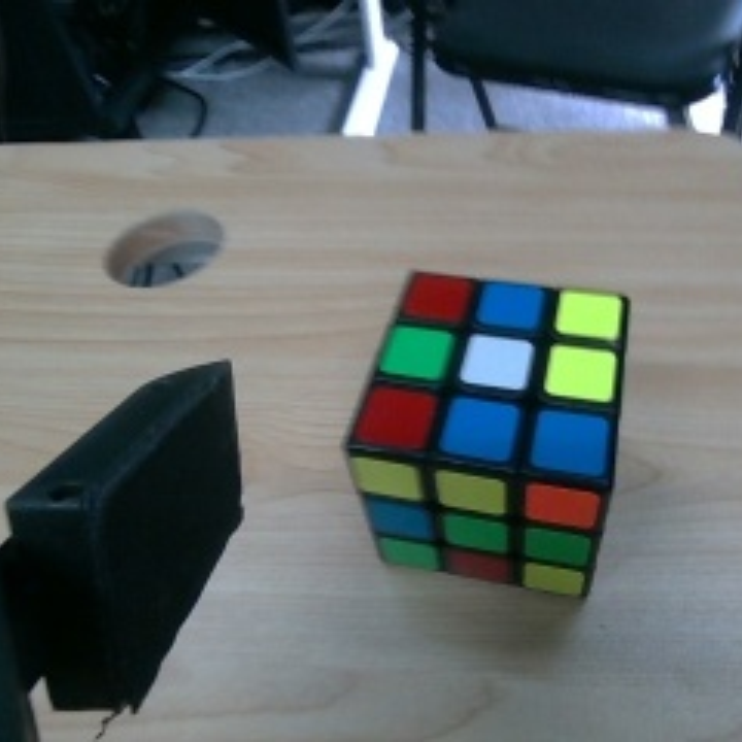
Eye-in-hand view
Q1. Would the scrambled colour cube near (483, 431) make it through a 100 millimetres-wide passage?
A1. yes

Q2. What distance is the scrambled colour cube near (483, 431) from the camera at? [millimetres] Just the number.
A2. 140

